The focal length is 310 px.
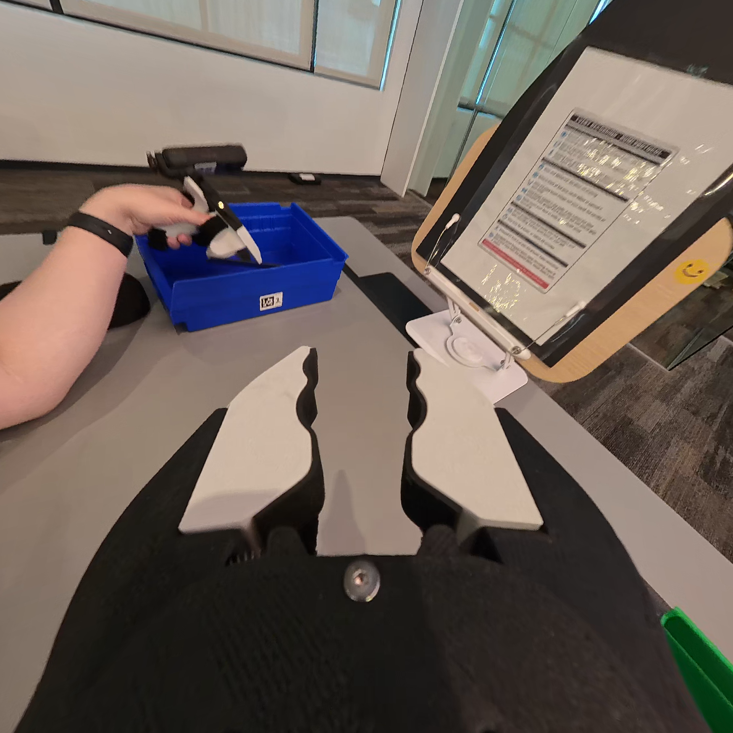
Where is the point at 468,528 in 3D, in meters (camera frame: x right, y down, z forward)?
(0.021, 0.033, 0.064)

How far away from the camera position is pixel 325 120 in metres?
2.723

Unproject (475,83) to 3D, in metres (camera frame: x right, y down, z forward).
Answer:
(1.199, -3.114, 3.383)

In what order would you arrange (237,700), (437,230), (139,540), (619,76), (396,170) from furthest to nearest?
(396,170)
(437,230)
(619,76)
(139,540)
(237,700)

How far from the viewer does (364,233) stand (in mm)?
846

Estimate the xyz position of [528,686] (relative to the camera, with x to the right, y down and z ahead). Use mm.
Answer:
(21, 42, 40)

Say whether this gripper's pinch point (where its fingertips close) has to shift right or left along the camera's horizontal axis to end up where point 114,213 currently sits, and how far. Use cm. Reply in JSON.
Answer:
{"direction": "left", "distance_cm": 31.0}

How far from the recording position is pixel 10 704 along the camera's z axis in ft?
0.729

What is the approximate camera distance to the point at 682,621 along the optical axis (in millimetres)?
274

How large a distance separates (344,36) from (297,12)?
1.354ft

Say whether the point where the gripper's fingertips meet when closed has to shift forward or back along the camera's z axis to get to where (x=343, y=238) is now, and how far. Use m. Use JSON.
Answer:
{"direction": "forward", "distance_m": 0.659}

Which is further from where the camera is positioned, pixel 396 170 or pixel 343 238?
pixel 396 170

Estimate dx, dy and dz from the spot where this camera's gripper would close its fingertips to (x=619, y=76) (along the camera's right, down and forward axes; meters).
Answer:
(0.280, -0.312, 0.193)

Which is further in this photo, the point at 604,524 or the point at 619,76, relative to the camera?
the point at 619,76

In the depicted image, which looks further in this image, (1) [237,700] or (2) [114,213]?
(2) [114,213]

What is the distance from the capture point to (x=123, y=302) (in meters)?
0.470

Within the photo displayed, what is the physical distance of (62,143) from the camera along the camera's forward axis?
6.400 feet

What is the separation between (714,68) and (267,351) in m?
0.590

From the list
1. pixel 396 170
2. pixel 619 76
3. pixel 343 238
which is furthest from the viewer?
pixel 396 170

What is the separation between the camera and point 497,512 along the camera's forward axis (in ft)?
0.211

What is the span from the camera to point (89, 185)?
2.001 m

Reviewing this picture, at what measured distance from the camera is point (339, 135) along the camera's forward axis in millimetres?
2884

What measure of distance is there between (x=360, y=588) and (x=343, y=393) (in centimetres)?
42.4

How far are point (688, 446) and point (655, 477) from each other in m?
0.447

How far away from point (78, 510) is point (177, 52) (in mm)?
2870

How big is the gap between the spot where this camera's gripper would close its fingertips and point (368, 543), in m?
0.289

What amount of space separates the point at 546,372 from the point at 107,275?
565 mm
